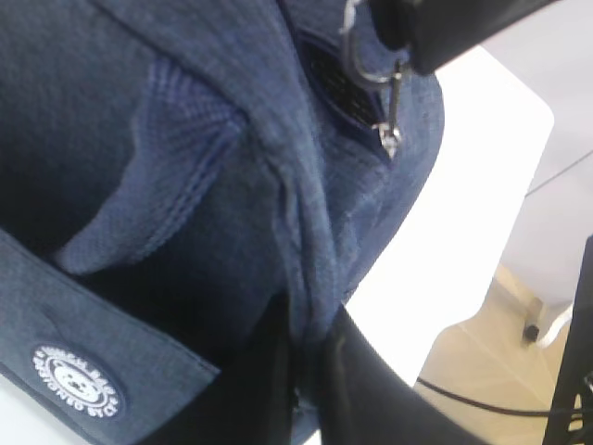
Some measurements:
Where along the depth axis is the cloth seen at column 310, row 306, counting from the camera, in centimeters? 9.4
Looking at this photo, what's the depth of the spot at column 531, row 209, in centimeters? 137.5
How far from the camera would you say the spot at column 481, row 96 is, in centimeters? 57.3
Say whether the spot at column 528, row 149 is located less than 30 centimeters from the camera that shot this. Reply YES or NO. NO
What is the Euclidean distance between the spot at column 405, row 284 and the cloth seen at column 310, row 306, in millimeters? 284
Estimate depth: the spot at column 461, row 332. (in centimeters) 140.5
